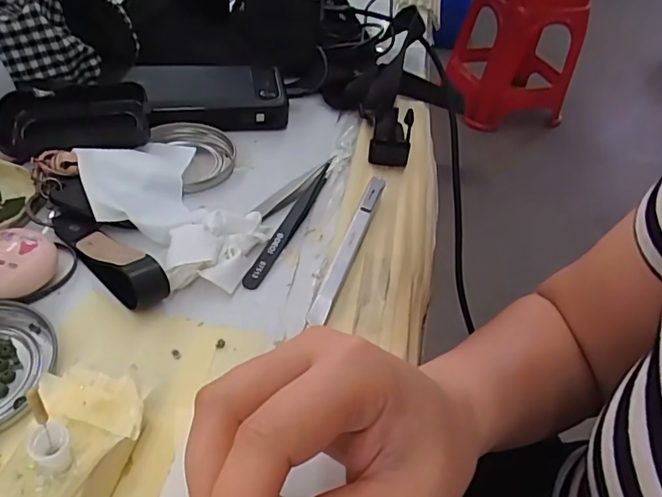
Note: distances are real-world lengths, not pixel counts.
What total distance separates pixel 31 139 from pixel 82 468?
11.04 inches

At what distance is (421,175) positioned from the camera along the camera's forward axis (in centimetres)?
42.3

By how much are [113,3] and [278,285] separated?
0.309 m

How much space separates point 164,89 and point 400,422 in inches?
14.41

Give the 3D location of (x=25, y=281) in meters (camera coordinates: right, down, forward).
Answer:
(-0.168, 0.018, 0.275)

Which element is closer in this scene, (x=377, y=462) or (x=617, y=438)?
(x=377, y=462)

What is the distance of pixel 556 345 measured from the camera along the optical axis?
12.59 inches

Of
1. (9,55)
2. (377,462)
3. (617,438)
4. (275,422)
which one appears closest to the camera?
(275,422)

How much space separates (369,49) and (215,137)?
0.640ft

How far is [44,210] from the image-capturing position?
33.0cm

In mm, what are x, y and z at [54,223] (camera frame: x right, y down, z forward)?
(-179, -16, 327)

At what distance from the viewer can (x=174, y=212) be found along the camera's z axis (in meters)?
0.340

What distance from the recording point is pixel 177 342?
0.913 feet

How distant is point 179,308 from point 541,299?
249mm

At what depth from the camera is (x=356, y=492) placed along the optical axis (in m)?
0.166

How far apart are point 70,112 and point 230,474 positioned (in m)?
0.346

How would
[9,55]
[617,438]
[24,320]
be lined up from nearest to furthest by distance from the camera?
[617,438] → [24,320] → [9,55]

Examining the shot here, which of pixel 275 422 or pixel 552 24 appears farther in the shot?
pixel 552 24

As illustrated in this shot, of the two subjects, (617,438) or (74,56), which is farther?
(74,56)

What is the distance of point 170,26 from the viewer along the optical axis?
0.544 m

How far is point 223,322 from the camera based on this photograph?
29.1cm

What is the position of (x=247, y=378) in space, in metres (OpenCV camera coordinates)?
(-0.027, 0.042, 0.169)

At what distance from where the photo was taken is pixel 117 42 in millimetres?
447
